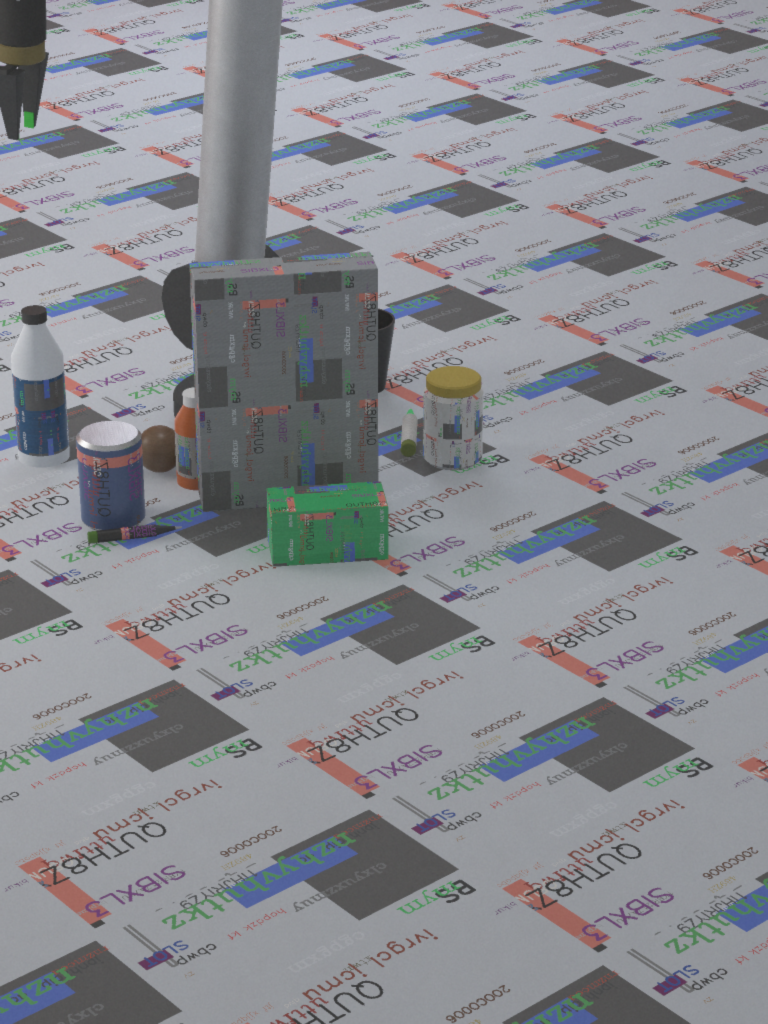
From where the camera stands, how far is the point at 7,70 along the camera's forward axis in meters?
3.128

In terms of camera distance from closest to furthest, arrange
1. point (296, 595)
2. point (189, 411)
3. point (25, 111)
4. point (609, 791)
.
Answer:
point (609, 791) < point (296, 595) < point (189, 411) < point (25, 111)

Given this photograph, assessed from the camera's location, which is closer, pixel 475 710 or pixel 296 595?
pixel 475 710

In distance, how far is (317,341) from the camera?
280.5 cm

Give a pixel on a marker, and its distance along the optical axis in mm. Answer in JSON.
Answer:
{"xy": [409, 434], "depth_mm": 3022}

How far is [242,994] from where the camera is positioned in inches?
82.28

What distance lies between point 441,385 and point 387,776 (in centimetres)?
68.1

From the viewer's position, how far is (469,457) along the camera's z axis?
296.8cm

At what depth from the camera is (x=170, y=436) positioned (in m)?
2.945

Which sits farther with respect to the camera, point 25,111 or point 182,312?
point 25,111

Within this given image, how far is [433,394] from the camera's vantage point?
294.2cm

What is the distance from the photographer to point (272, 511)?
273.4 centimetres

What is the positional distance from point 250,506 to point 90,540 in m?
0.199

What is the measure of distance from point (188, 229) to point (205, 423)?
0.933 meters

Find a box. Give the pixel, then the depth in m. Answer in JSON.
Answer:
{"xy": [284, 375], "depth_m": 2.817}

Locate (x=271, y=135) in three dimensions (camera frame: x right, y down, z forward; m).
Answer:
(-0.133, -0.444, 2.920)

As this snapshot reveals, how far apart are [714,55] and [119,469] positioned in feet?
6.763

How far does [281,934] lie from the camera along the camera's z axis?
2.164 meters

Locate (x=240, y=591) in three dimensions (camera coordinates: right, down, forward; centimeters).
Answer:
(-15.7, 8.7, 271.1)
